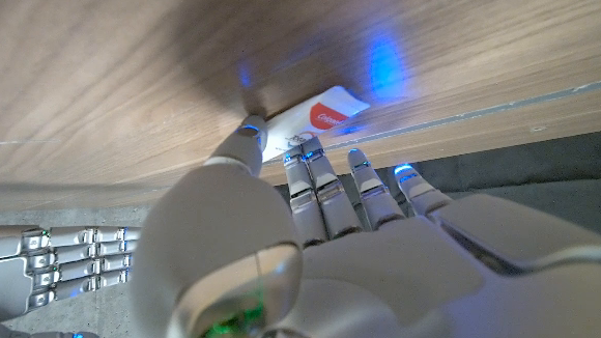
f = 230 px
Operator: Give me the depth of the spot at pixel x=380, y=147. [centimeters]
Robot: It's about 28.5 centimeters away.
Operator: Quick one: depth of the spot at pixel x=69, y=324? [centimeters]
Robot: Estimated at 55.4 centimeters.
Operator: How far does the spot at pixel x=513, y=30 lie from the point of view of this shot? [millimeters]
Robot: The camera is 98 millimeters from the spot at pixel x=513, y=30.
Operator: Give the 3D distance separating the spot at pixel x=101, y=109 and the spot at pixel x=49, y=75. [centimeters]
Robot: Straight line: 2.9 centimeters.
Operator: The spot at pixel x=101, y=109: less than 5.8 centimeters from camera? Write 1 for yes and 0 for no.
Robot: 0
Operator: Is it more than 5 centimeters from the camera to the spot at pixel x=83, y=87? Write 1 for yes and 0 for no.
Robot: 1
